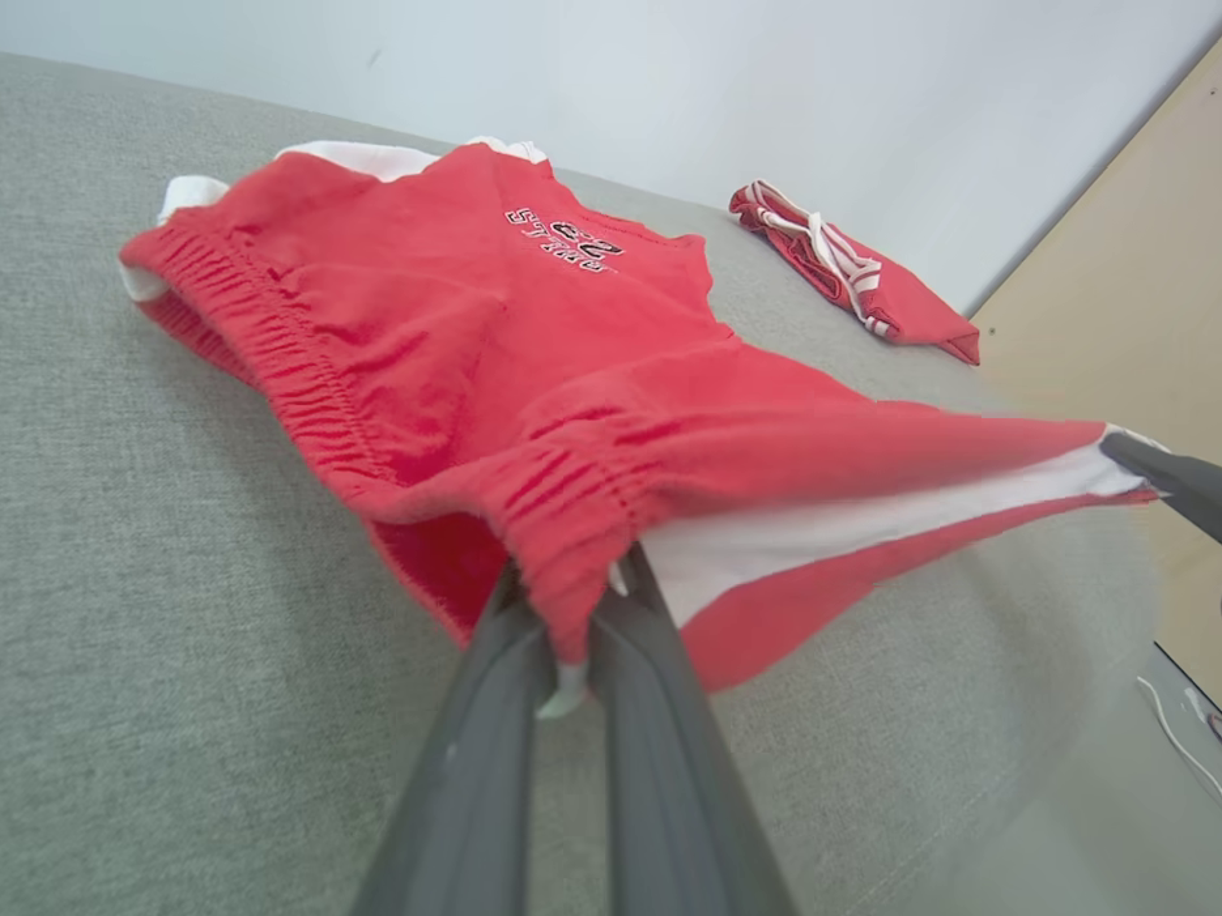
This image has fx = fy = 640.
I'd like the real length of the garment at pixel (868, 285), please. In inches, please. Tell me briefly. The real-world length of the garment at pixel (868, 285) comes to approximately 9.8 in.
